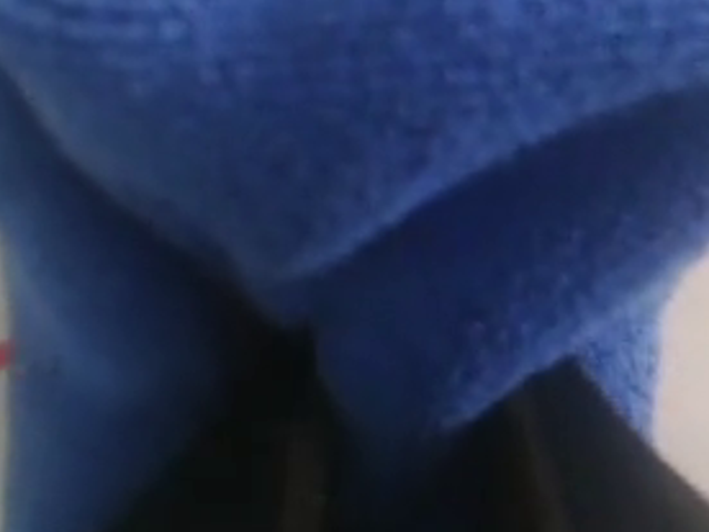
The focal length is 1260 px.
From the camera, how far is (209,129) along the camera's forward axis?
0.093 m

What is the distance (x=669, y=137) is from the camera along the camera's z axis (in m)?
0.099

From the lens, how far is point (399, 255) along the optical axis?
10.3 cm

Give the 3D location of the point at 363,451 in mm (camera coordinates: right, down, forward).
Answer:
(1, 15, 108)

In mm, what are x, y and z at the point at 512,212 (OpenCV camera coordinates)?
(13, -4, 102)

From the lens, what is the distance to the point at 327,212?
97 millimetres

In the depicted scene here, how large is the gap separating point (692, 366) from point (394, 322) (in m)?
0.065

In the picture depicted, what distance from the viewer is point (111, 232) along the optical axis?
0.109m

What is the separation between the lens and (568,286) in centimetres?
10.2

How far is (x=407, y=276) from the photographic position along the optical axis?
0.337ft

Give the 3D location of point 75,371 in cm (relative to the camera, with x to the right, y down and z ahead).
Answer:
(-2.5, 0.9, 11.6)

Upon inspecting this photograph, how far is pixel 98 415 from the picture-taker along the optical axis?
4.64 inches

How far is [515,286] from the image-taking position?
102mm
